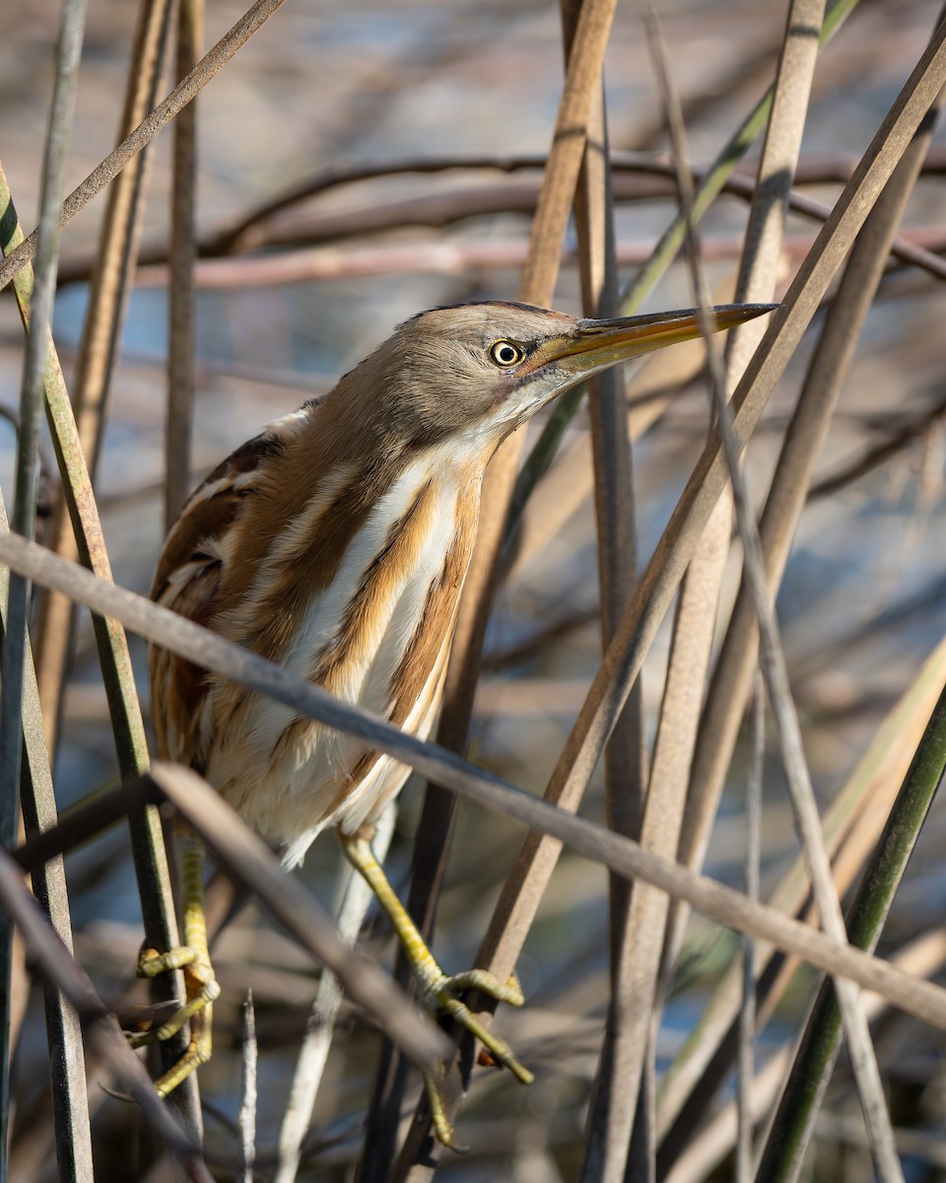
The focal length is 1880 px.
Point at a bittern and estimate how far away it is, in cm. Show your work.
Pixel: (355, 598)
Edges: (160, 1089), (479, 303)
Apparent size = sqrt((479 - 160)**2 + (1089 - 303)**2) = 848 px
Real size ~ 17.8 cm
Depth = focal length * real size / apparent size = 1880 * 17.8 / 848 = 39.5 cm
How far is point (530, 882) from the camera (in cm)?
35.3
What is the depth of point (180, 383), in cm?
43.6
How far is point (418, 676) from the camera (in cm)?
40.4
